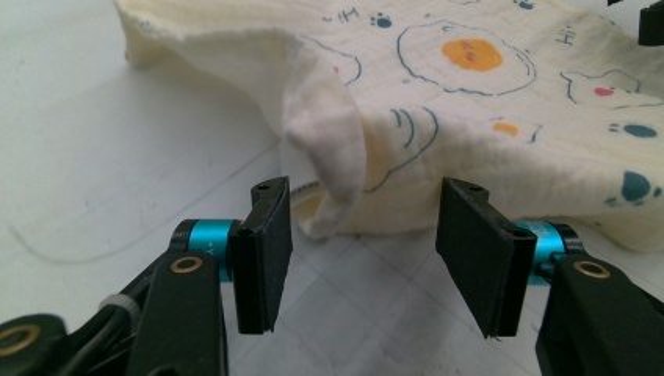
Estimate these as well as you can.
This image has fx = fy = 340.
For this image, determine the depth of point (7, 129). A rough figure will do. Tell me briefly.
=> Maybe 150 mm.
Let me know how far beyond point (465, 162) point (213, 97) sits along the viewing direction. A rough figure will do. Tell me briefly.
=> Looks like 70 mm.
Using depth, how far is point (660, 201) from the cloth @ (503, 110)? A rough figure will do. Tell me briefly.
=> Around 74 mm, point to point.
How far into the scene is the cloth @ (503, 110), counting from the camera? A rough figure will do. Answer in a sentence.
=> That's 170 mm.
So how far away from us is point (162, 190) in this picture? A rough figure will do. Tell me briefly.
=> 136 mm, roughly.
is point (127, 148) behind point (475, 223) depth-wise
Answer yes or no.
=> yes
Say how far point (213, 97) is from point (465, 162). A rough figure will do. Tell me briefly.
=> Roughly 127 mm in a straight line.
